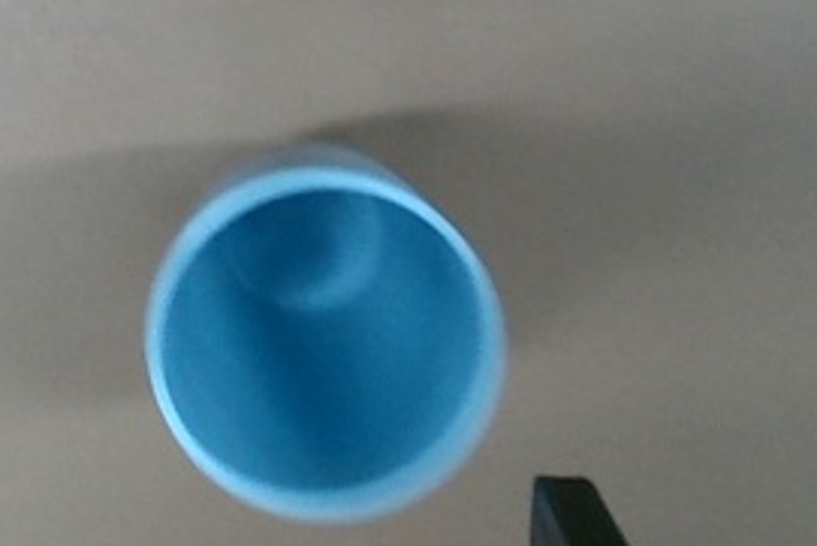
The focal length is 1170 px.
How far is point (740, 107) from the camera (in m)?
0.35
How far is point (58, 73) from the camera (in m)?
0.34
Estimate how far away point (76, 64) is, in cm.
34.5
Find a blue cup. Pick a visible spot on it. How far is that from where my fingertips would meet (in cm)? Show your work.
Where the fingertips would meet: at (186, 545), depth: about 16.4 cm
Blue cup: at (327, 324), depth: about 34.6 cm
Forward = object depth - fingertip depth = 34.6 - 16.4 = 18.2 cm
Right of the fingertips: about 3.0 cm
Down from the fingertips: about 0.3 cm
Total distance = sqrt(forward^2 + right^2 + down^2) = sqrt(18.2^2 + 3.0^2 + 0.3^2) = 18.4 cm
